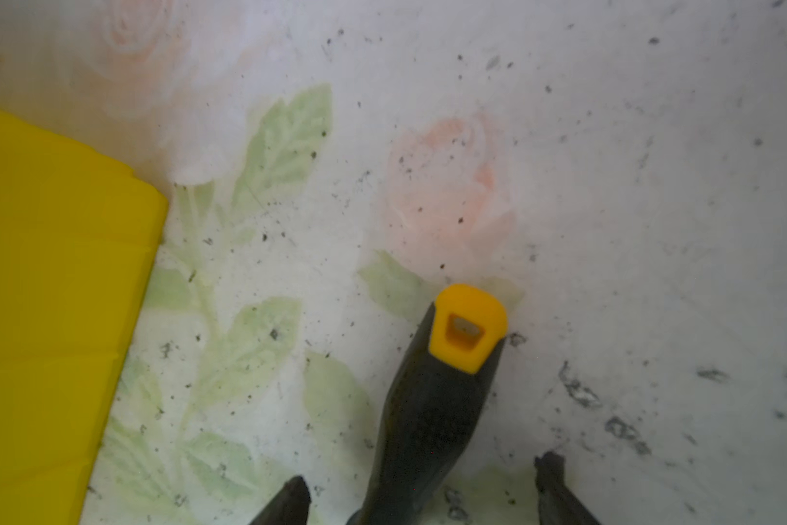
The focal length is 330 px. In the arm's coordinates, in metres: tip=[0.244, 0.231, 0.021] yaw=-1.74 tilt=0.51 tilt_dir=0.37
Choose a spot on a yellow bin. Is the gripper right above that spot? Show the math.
Yellow bin: pixel (64, 219)
Spot straight below the gripper: (419, 491)
Offset right in the image ≈ -0.109 m
Offset up in the image ≈ 0.076 m
Image right, in the arm's axes = (cos(yaw), sin(yaw)) = (cos(-1.74), sin(-1.74)) = (-0.168, -0.986)
Image up, in the arm's axes = (-sin(yaw), cos(yaw)) = (0.986, -0.168)
Move = offset right × image right + offset up × image up = -0.109 × (-0.168, -0.986) + 0.076 × (0.986, -0.168) = (0.093, 0.095) m
Goal = tip + move = (0.244, 0.231) + (0.093, 0.095) = (0.337, 0.326) m
Distance to move = √(0.093² + 0.095²) = 0.133 m
Lined up (within 0.02 m)? 0.133 ≥ 0.02, so no
